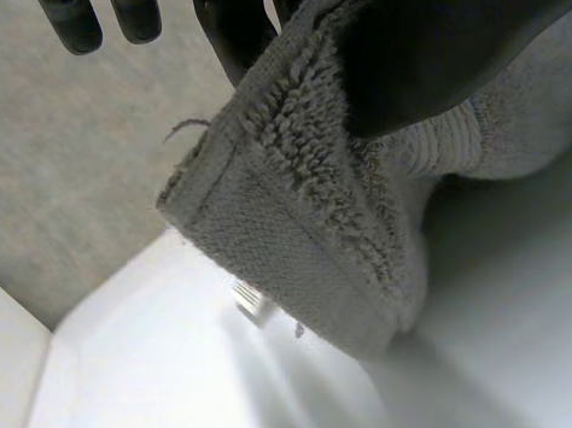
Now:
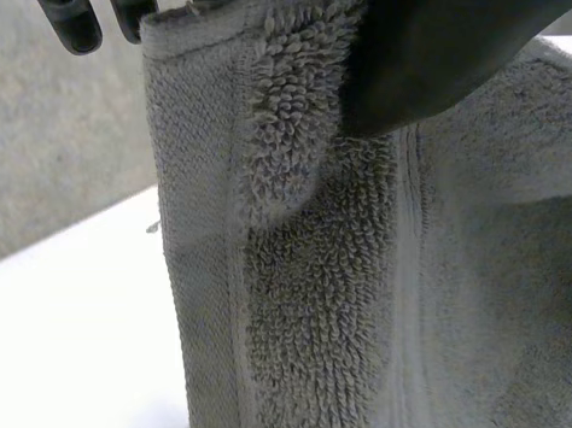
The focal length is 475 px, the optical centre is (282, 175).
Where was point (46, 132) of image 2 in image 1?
[182, 91]
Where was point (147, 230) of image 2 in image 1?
hidden
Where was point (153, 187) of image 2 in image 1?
hidden
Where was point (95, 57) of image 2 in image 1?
hidden
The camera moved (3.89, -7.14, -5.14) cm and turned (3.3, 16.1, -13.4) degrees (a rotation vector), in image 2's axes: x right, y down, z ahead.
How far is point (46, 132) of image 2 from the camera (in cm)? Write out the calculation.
Same point in image 1: (182, 91)
Lens distortion: small
Without the rotation = (182, 91) rotated by (-3.3, -16.1, 13.4) degrees = (55, 73)
Parallax in y = 73 - 132 = -59 px
Pixels from centre = 73 - 175 = -102 px
Depth = (focal length · move down - pixels from centre · move ahead) / parallax = (475 · (-7.14) - (-102) · (-5.14)) / (-59) = (-3391.5 - 524.28) / (-59) = -3915.78 / (-59) = 66.4 cm
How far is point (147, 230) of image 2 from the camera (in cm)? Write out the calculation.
Same point in image 1: hidden, so can't triangulate
Depth by eye ≈ 61.5 cm
